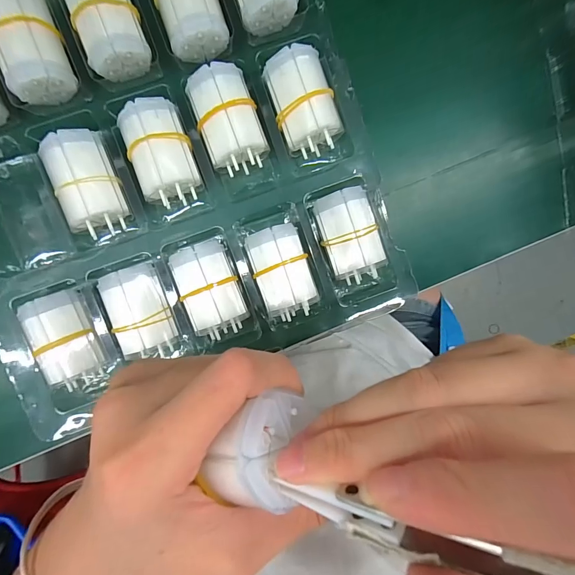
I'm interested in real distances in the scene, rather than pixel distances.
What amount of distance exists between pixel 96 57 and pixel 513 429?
284 mm

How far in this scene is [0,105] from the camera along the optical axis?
0.223 m

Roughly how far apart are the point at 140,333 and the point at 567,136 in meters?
0.356

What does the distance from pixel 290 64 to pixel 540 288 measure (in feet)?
3.823

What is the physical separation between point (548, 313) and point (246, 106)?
124.1cm

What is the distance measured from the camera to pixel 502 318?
1.078 metres

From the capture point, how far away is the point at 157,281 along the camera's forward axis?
23.5cm

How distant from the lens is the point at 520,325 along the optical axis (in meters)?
1.080

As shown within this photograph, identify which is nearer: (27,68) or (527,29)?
(27,68)

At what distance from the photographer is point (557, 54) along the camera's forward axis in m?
0.259

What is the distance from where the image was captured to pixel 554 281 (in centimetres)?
105.4

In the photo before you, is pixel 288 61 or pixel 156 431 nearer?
pixel 156 431

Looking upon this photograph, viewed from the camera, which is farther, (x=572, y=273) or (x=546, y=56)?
(x=572, y=273)

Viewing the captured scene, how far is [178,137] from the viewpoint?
0.222 meters

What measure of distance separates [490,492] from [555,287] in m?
1.277

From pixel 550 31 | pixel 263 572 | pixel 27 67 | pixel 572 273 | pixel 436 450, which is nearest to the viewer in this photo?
pixel 436 450

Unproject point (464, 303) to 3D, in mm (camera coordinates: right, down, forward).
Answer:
(548, 49, 1049)

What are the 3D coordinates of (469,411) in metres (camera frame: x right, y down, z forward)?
(0.048, 0.033, 0.090)

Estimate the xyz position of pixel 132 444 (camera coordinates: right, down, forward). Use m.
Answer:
(-0.046, 0.046, 0.100)

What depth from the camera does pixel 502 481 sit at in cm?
6.7

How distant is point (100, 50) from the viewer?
0.210 metres

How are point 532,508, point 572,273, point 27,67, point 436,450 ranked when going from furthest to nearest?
point 572,273
point 27,67
point 436,450
point 532,508
